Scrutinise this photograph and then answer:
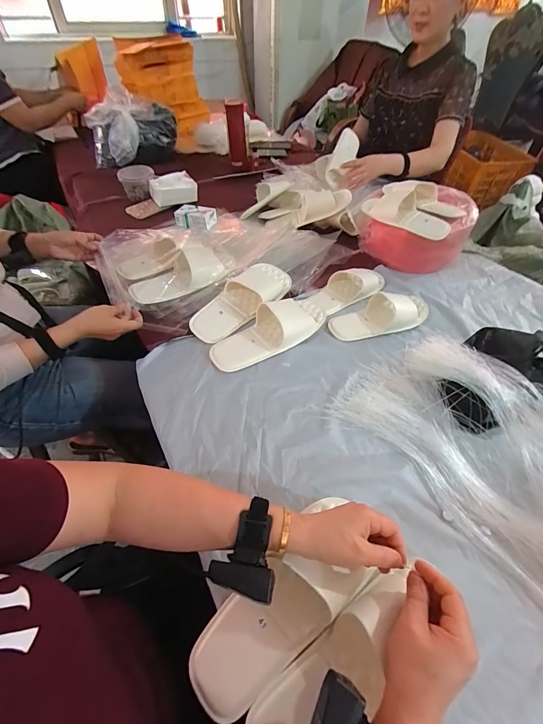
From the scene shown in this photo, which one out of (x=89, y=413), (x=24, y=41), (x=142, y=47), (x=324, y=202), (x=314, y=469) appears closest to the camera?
(x=314, y=469)

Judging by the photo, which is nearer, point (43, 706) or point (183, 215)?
point (43, 706)

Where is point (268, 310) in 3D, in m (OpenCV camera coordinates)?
(-0.006, -0.117, 0.746)

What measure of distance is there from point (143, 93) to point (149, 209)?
753 mm

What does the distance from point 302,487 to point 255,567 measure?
16.3 cm

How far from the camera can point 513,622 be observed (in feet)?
1.298

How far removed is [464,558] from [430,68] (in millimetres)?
1508

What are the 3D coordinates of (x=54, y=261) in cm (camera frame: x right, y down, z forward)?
(-71.7, -33.3, 109.5)

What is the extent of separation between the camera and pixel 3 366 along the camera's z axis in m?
0.560

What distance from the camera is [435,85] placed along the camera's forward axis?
1154mm

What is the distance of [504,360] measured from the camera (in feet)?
1.945

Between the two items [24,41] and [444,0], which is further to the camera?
[24,41]

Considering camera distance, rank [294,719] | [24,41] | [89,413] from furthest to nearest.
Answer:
[24,41] → [89,413] → [294,719]

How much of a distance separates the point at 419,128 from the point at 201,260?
105.2 cm

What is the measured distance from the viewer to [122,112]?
118.2cm

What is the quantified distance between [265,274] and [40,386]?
1.798 ft

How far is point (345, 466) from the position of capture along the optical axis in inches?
20.72

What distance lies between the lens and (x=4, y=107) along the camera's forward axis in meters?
1.253

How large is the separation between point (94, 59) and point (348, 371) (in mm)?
1967

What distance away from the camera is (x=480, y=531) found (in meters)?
0.458

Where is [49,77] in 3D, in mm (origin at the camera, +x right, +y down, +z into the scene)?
(-1058, -1359, 1581)

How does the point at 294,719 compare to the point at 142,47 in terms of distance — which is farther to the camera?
the point at 142,47

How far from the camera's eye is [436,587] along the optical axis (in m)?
0.339
